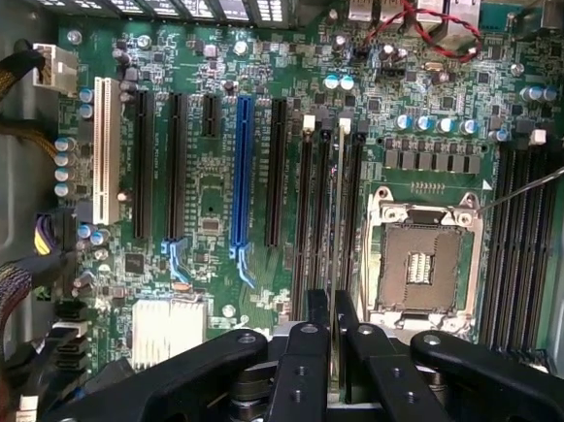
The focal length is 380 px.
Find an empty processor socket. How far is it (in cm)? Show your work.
Pixel: (421, 262)
Opposite edges: (416, 311), (423, 226)
Apparent size = √((423 - 416)² + (311 - 226)²) = 85 px
True size ≈ 5.6 cm
Distance from the camera = focal length × true size / apparent size = 380 × 5.6 / 85 = 25.0 cm
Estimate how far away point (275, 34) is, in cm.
23.1
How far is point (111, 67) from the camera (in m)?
0.230
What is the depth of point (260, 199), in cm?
24.0
